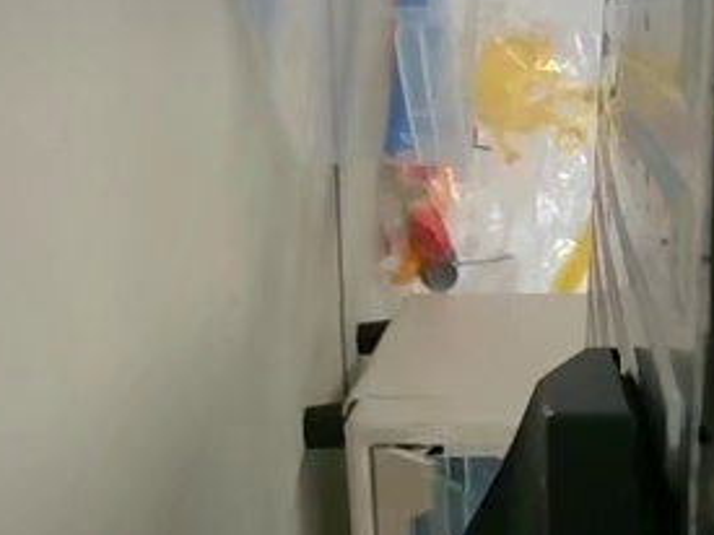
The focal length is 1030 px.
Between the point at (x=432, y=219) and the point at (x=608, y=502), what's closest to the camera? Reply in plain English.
It looks like the point at (x=608, y=502) is nearer.
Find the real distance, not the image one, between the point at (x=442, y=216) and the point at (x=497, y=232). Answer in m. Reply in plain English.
About 0.079 metres apart.
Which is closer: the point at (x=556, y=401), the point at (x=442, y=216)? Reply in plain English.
Pretty sure it's the point at (x=556, y=401).
